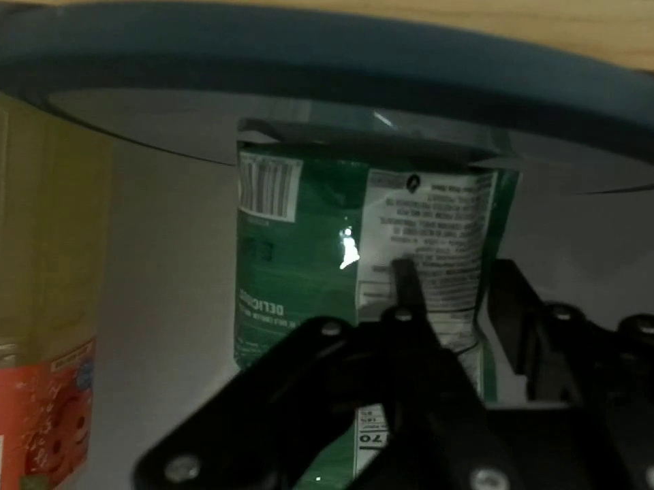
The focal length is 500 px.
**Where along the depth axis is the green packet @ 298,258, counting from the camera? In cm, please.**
about 16.4 cm

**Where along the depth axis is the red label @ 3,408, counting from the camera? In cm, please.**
about 26.1 cm

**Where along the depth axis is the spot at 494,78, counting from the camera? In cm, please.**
about 9.7 cm

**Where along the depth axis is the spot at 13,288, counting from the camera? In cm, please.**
about 26.0 cm

